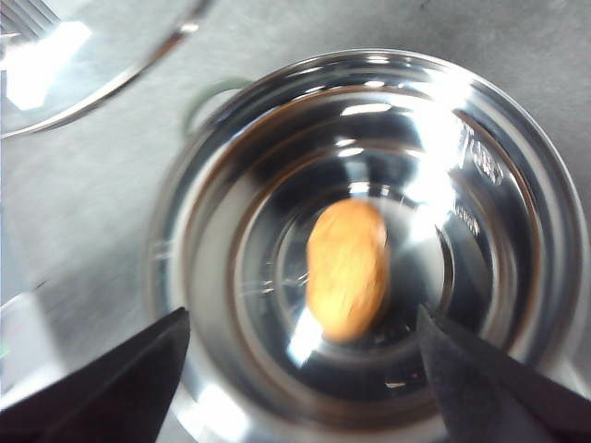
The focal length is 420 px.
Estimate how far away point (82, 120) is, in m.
0.49
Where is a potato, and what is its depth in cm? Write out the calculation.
Location: (347, 257)
Opposite edges: (347, 199), (347, 340)
Size in the image = 340 - 199 = 141 px
True size ≈ 9.0 cm
Distance = focal length * true size / size in the image = 420 * 9.0 / 141 = 26.8 cm
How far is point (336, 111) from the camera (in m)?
0.28
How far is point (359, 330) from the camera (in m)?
0.27
